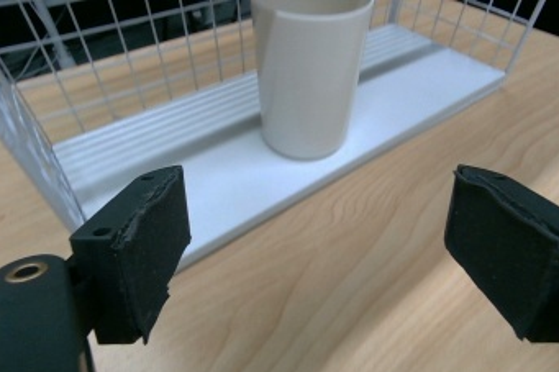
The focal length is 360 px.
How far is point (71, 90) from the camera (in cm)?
33.7
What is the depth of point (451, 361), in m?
0.183
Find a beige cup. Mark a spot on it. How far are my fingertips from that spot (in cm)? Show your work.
Where the fingertips would meet: at (325, 217), depth ≈ 11.2 cm
Beige cup: at (312, 69), depth ≈ 20.1 cm
Forward = object depth − fingertip depth = 20.1 − 11.2 = 8.9 cm
Right of the fingertips ≈ 0.1 cm
Down from the fingertips ≈ -7.8 cm
Straight-line distance = √(forward² + right² + down²) = √(8.9² + 0.1² + (-7.8)²) = 11.8 cm
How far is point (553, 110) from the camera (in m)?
0.353
